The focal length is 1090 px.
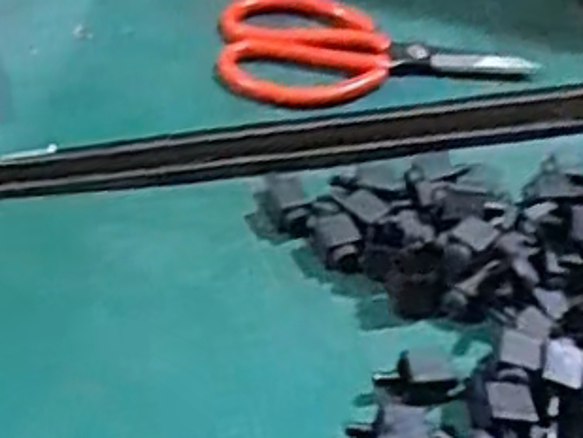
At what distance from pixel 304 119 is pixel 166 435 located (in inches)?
7.63

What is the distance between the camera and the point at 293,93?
22.61 inches

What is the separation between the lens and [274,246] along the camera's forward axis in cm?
51.1

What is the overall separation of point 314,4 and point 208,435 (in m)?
0.27

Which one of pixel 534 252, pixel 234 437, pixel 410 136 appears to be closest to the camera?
pixel 234 437

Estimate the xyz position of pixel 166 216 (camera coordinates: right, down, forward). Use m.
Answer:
(-0.059, -0.001, 0.519)

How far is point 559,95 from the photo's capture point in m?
0.59

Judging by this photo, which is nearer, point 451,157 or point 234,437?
point 234,437

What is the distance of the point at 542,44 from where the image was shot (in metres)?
0.62

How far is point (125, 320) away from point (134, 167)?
0.09 meters

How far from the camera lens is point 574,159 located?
0.54m

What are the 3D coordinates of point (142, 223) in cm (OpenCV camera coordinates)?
(-7.0, 0.2, 51.2)

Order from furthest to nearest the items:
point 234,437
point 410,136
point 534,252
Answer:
point 410,136, point 534,252, point 234,437

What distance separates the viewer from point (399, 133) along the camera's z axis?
560 millimetres

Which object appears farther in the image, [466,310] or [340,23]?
[340,23]

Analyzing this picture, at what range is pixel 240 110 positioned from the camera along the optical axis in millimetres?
574

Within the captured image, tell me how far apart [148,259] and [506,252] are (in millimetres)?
162

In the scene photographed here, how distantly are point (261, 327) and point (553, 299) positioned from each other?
130mm

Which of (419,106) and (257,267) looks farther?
(419,106)

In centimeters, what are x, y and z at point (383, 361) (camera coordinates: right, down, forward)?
(4.0, 6.2, 47.3)

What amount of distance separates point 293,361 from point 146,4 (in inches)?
9.72

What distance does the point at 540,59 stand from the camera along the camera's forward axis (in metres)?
0.61

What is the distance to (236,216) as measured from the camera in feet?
1.71
